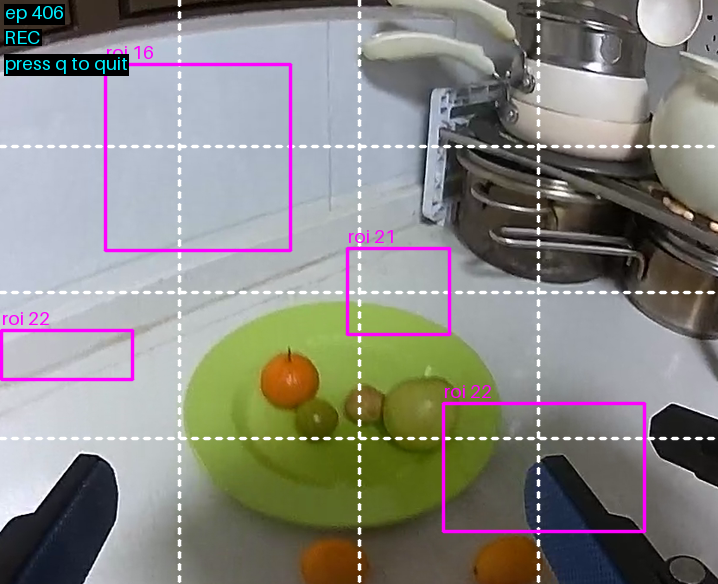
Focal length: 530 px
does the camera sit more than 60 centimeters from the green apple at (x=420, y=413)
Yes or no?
no
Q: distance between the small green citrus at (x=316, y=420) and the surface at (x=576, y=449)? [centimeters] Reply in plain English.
~18.6 centimeters
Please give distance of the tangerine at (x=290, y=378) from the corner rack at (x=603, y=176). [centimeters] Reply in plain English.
The distance is about 33.9 centimeters.
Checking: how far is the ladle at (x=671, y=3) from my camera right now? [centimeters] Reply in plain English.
39.6 centimeters.
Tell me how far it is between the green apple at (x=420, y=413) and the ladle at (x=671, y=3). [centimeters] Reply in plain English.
Estimated: 45.3 centimeters.
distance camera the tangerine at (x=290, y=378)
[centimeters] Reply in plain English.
Estimated at 35.4 centimeters.
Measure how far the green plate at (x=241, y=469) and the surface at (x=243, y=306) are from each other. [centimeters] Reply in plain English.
Just about 20.3 centimeters.
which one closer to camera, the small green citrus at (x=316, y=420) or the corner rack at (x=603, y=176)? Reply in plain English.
Looks like the small green citrus.
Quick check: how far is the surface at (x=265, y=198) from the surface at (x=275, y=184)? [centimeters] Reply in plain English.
Roughly 1.6 centimeters in a straight line.
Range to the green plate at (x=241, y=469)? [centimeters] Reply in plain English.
Depth: 30.9 centimeters.
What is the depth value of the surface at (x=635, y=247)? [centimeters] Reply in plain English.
Its depth is about 48.9 centimeters.
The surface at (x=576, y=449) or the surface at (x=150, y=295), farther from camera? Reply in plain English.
Looks like the surface at (x=150, y=295).
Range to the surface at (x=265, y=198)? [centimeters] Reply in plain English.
Maybe 49.6 centimeters.
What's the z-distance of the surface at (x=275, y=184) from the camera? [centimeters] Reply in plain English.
That's 49.6 centimeters.
